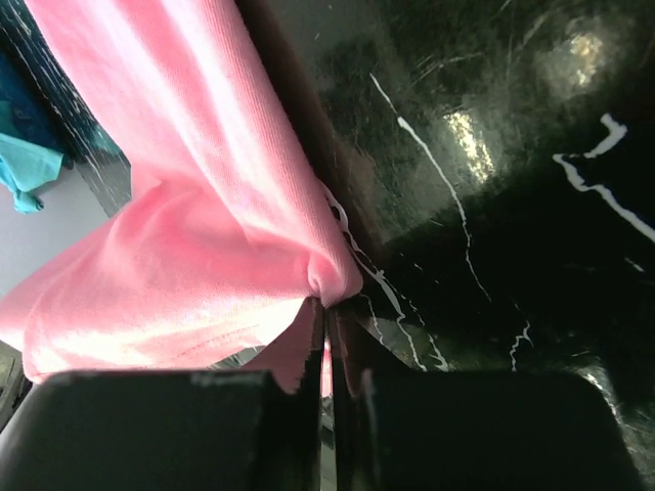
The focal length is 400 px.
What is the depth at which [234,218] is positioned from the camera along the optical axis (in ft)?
0.46

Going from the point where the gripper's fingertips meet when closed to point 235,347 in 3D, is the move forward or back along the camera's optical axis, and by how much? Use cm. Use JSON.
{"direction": "forward", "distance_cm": 2.6}

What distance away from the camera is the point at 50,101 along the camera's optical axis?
50.5 centimetres

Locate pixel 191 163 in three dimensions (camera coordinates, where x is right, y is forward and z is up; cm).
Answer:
(-5.7, 16.3, 3.5)

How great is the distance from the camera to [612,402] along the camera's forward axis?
78mm

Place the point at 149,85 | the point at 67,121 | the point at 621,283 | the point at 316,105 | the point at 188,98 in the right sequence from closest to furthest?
1. the point at 621,283
2. the point at 316,105
3. the point at 188,98
4. the point at 149,85
5. the point at 67,121

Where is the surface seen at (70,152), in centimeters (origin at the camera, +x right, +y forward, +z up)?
(-41.0, 62.2, 15.2)

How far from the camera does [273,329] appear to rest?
0.16 m

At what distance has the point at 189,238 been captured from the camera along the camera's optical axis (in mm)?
160

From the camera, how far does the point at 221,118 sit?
12.0cm

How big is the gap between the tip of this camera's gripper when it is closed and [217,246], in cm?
4.6

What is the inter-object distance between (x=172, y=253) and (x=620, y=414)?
14.9 cm

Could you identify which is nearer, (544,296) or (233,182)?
(544,296)

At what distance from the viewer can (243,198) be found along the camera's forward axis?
13.1 centimetres

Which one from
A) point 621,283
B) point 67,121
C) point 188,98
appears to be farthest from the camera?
point 67,121

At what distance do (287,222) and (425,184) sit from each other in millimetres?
50

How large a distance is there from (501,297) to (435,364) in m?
0.04

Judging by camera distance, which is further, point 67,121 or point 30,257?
point 30,257

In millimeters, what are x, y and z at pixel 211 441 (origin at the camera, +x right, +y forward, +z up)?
(-9, 31, -15)

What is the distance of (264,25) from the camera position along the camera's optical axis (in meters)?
0.10

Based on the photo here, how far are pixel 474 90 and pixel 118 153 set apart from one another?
1.135 feet

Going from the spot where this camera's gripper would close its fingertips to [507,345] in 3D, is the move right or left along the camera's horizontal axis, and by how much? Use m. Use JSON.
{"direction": "right", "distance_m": 0.043}

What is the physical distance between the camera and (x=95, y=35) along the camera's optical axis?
6.58 inches

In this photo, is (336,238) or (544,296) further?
(336,238)

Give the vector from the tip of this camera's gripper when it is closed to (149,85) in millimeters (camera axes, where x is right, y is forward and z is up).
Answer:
(-67, 0, 81)

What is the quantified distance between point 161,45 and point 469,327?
0.12 metres
